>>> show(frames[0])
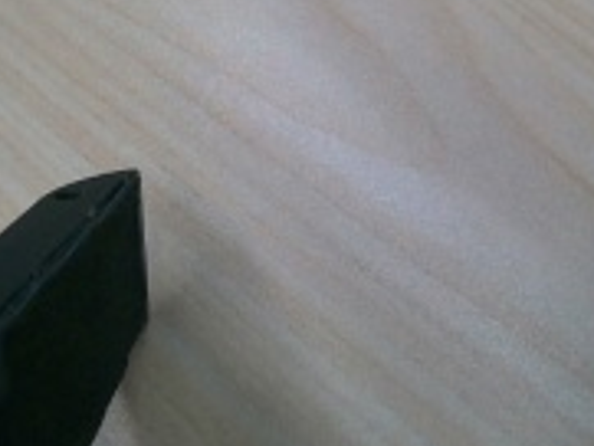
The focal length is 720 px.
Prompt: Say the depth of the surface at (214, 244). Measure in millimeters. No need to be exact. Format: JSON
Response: {"result_mm": 109}

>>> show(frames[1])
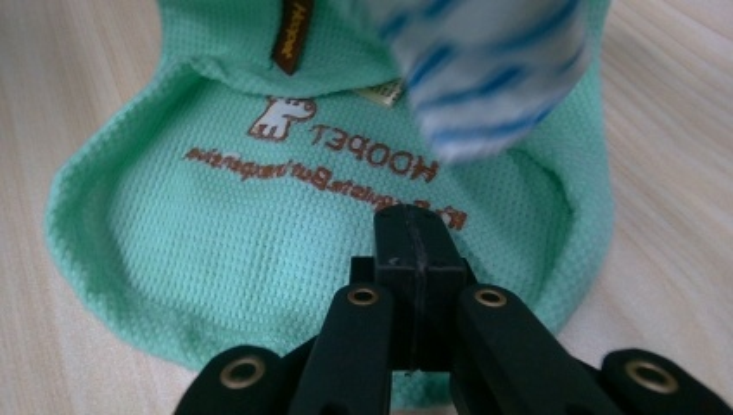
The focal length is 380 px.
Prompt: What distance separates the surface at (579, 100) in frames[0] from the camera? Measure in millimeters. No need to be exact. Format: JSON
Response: {"result_mm": 115}

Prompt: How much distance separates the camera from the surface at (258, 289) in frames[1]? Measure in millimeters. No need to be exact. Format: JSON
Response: {"result_mm": 112}

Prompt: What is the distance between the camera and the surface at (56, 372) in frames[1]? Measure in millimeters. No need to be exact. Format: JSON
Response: {"result_mm": 109}

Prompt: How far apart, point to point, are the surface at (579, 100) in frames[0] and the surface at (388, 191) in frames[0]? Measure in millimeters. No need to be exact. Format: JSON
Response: {"result_mm": 37}

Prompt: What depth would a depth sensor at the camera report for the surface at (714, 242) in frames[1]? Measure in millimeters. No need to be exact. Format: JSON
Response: {"result_mm": 109}

